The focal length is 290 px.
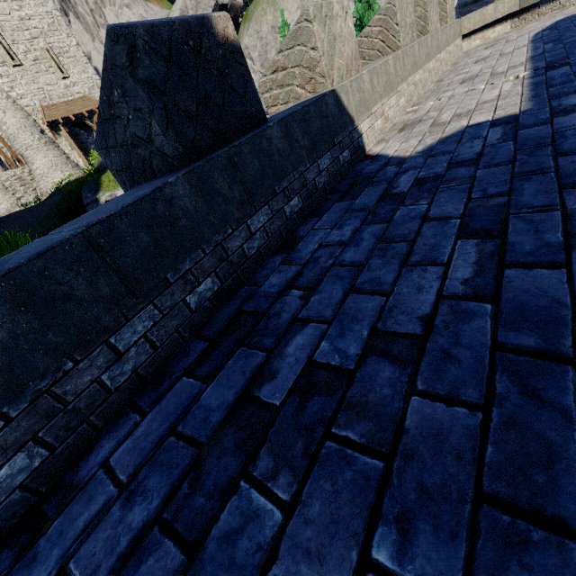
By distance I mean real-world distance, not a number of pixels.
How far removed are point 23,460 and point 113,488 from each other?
0.54 metres

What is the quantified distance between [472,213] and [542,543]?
2.08m

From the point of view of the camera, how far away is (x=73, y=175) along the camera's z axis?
24656mm

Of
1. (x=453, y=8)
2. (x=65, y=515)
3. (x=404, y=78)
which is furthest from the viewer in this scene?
(x=453, y=8)

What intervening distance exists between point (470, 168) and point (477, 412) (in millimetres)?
2670

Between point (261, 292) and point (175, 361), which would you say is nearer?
point (175, 361)

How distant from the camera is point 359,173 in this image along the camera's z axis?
4012mm

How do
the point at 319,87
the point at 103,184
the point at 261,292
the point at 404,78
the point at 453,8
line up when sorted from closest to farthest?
the point at 261,292 → the point at 319,87 → the point at 404,78 → the point at 453,8 → the point at 103,184

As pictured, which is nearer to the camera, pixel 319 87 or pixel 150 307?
pixel 150 307

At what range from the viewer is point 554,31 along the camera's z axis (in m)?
7.20

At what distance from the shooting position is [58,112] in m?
25.8

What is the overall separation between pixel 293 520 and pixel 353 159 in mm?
4408

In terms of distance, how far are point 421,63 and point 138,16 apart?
61.8 metres

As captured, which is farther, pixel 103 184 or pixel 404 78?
pixel 103 184

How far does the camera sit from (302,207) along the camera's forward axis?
3395 millimetres

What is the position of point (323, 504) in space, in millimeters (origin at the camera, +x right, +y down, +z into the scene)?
(133, 810, 1078)

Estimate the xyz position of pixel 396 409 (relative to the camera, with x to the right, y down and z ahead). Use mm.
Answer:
(478, 537, 1269)

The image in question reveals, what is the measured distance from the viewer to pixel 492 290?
62.8 inches

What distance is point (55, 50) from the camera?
25797 millimetres

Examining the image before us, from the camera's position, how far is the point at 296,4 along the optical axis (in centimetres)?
3666

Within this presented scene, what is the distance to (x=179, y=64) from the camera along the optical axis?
238 cm

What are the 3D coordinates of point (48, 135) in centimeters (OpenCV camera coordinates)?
(-2134, -1357, 2562)

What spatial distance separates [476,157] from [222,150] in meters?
2.65
